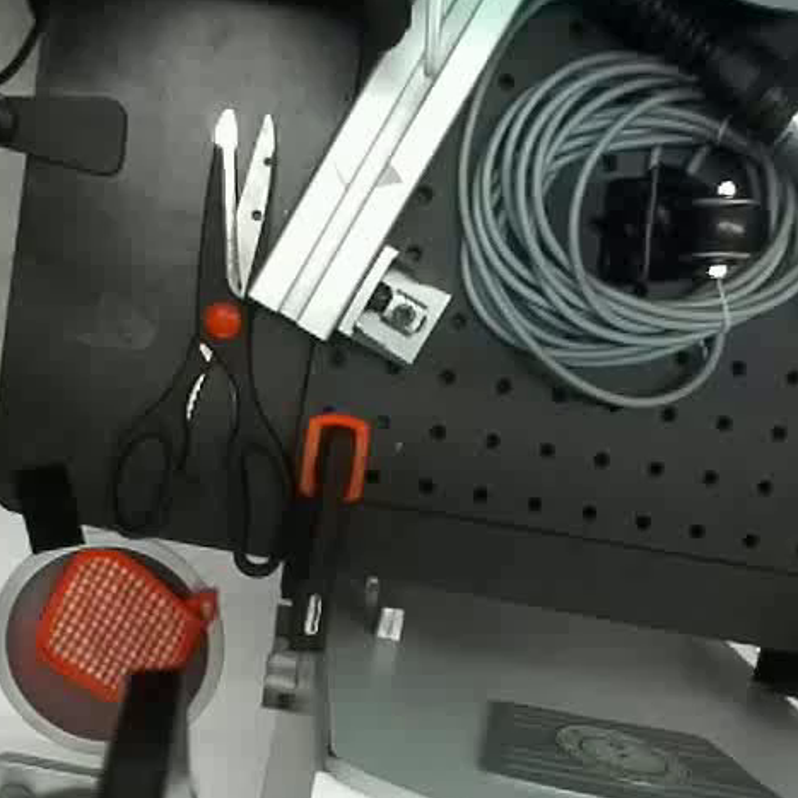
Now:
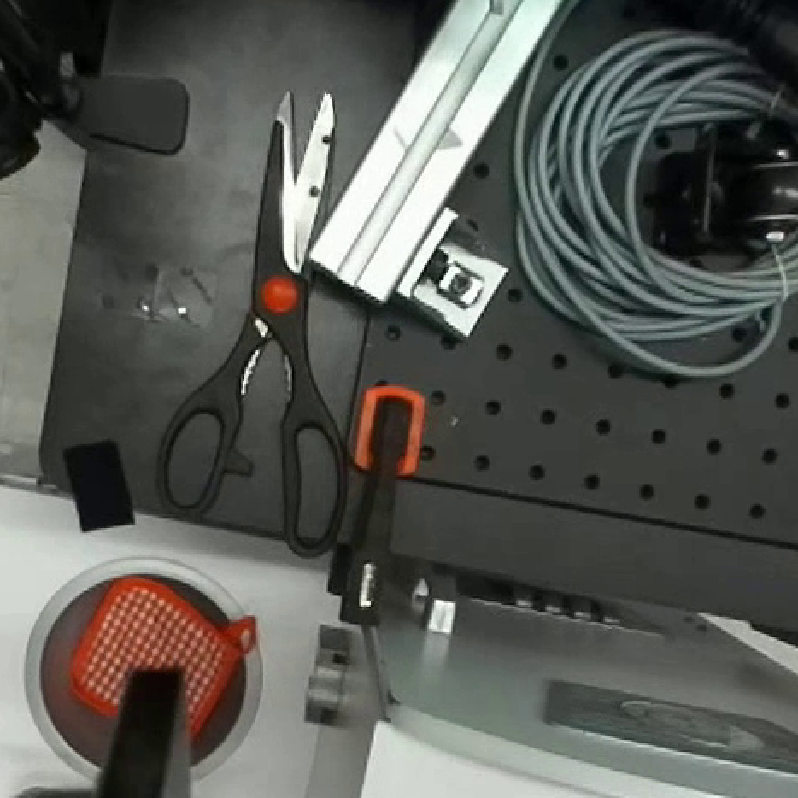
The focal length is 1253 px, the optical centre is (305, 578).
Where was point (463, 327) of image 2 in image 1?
[407, 355]
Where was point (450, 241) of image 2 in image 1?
[393, 272]
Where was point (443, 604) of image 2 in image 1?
[392, 610]
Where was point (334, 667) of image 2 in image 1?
[289, 655]
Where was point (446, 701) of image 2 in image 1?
[386, 742]
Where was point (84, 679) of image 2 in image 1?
[50, 644]
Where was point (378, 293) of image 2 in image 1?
[319, 331]
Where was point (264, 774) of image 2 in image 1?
[226, 740]
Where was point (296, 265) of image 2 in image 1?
[239, 292]
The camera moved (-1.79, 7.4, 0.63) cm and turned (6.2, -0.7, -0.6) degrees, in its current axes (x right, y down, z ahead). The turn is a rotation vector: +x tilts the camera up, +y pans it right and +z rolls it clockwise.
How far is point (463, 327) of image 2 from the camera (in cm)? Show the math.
In image 1: (407, 355)
Lens distortion: small
Without the rotation = (407, 355) rotated by (-6.2, 0.7, 0.6) degrees = (423, 494)
Shift in y = 494 − 327 = 167 px
Pixels from centre = 494 − 578 = -84 px
Depth = (focal length × move down − pixels from centre × move ahead) ÷ shift = (1253 × 7.4 − (-84) × 0.63) ÷ 167 = (9272.2 − (-52.92)) ÷ 167 = 9325.12 ÷ 167 = 55.8 cm
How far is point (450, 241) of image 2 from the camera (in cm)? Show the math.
In image 1: (393, 272)
Lens distortion: small
Without the rotation = (393, 272) rotated by (-6.2, 0.7, 0.6) degrees = (409, 413)
Shift in y = 413 − 241 = 172 px
Pixels from centre = 413 − 578 = -165 px
Depth = (focal length × move down − pixels from centre × move ahead) ÷ shift = (1253 × 7.4 − (-165) × 0.63) ÷ 172 = (9272.2 − (-103.95)) ÷ 172 = 9376.15 ÷ 172 = 54.5 cm
